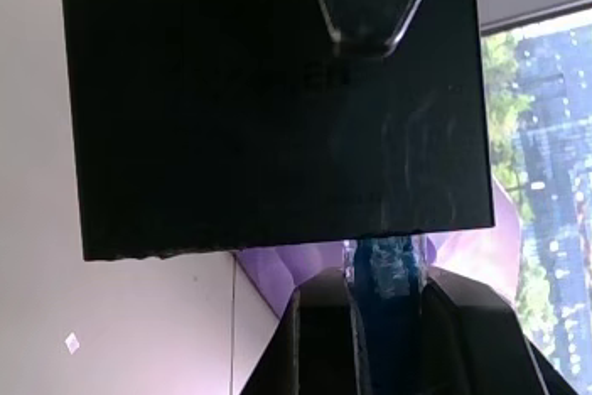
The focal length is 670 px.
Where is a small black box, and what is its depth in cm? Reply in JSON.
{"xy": [226, 135], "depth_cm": 8.0}
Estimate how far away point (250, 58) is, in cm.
8.0
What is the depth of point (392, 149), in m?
0.079
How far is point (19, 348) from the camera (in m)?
0.202
